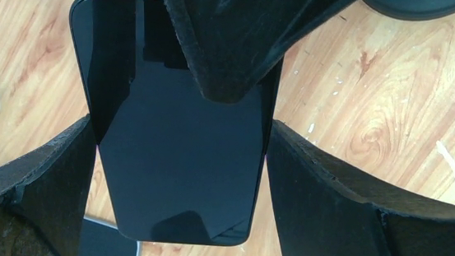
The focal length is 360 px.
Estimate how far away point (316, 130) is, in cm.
32.5
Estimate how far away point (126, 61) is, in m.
0.120
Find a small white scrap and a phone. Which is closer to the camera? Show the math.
Small white scrap: pixel (442, 150), depth ≈ 28.2 cm
Phone: pixel (183, 142), depth ≈ 14.1 cm
Comparison: 14.1 < 28.2
Closer: phone
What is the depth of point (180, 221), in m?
0.176
